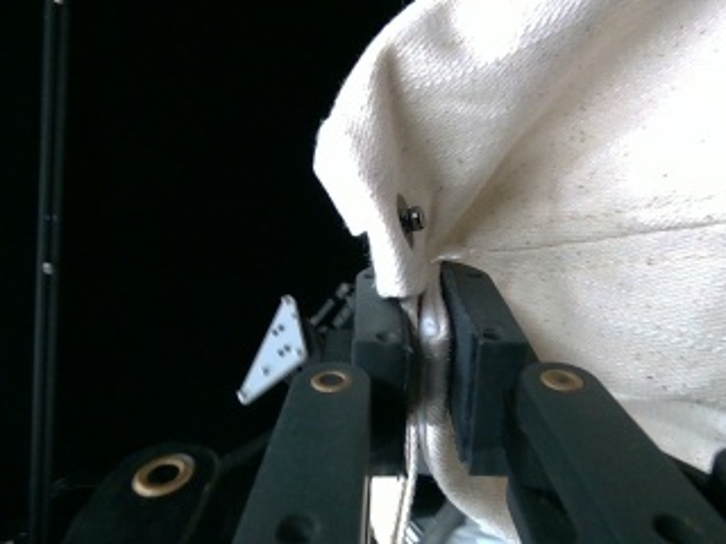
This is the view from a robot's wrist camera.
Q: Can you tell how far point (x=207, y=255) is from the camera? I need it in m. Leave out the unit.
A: 1.14
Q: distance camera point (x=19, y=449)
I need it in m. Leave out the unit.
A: 1.04
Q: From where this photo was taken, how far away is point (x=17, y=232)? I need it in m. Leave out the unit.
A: 0.97
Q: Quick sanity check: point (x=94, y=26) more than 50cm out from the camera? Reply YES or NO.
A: YES
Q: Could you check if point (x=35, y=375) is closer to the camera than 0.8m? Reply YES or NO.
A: NO
